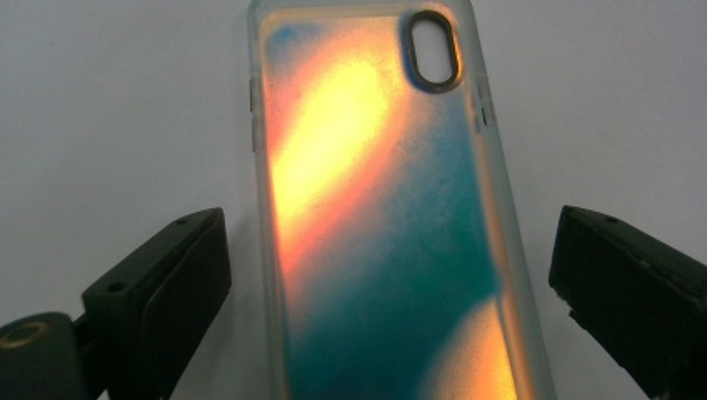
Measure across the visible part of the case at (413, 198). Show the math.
True span ≈ 8.1 cm
Edges: (258, 210), (511, 191)
Span in the image = √((511 − 258)² + (210 − 191)²) = 254 px
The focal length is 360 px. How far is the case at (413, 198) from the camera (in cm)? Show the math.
Depth = focal length × true span ÷ span in the image = 360 × 8.1 ÷ 254 = 11.5 cm
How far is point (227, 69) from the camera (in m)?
0.119
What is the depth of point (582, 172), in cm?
12.5
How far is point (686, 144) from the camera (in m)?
0.133
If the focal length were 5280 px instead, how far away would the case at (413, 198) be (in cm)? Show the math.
Depth = focal length × true span ÷ span in the image = 5280 × 8.1 ÷ 254 = 168.4 cm
